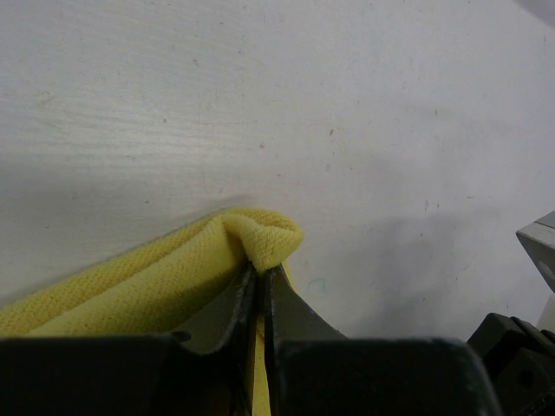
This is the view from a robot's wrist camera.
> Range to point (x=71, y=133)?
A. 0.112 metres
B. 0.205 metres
A.
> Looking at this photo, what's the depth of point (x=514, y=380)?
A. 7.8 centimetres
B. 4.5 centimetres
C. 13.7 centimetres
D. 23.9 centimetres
C.
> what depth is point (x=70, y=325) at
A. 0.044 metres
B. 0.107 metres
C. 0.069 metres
B.
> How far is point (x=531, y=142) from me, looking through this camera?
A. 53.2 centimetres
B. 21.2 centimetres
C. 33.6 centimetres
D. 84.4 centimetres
C.
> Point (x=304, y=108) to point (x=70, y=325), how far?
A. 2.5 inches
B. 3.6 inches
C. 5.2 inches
C.
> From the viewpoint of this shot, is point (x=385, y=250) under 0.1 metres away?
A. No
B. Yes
A.
